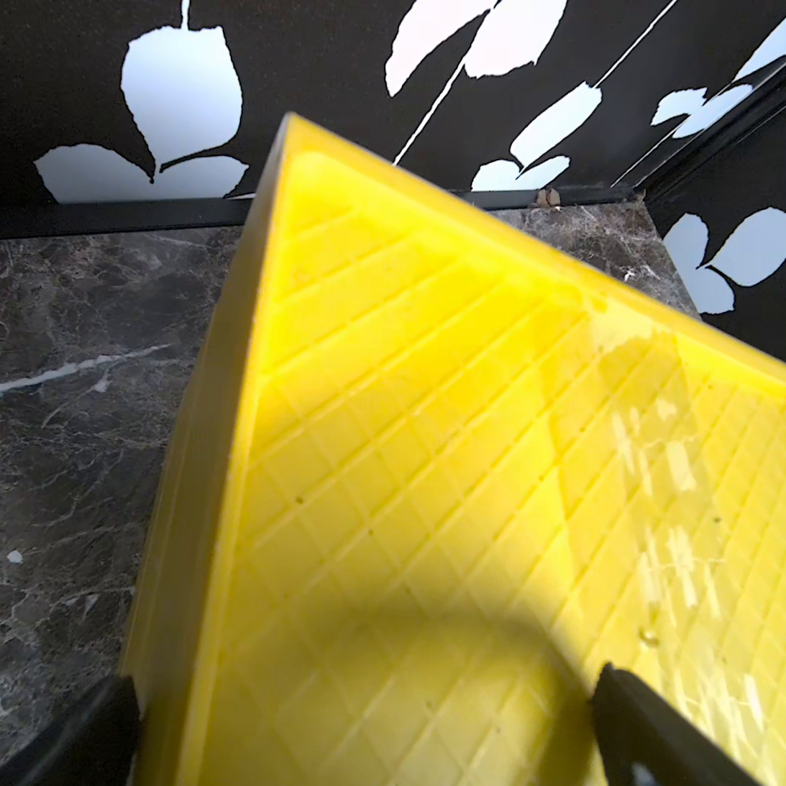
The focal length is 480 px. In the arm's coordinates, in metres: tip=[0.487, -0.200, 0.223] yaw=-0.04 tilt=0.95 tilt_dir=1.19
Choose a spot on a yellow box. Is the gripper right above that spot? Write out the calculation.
Yellow box: pixel (497, 483)
Where the gripper would land: (358, 692)
Offset right in the image ≈ 0.029 m
Offset up in the image ≈ 0.039 m
Image right, in the arm's axes = (cos(yaw), sin(yaw)) = (cos(-0.04), sin(-0.04)) = (0.999, -0.040)
Image up, in the arm's axes = (-sin(yaw), cos(yaw)) = (0.040, 0.999)
Move = offset right · image right + offset up · image up = 0.029 · (0.999, -0.040) + 0.039 · (0.040, 0.999) = (0.031, 0.038) m
Target = tip + move = (0.487, -0.200) + (0.031, 0.038) = (0.518, -0.162) m
Distance to move = √(0.031² + 0.038²) = 0.049 m
Lined up (within 0.02 m)? 0.049 ≥ 0.02, so no
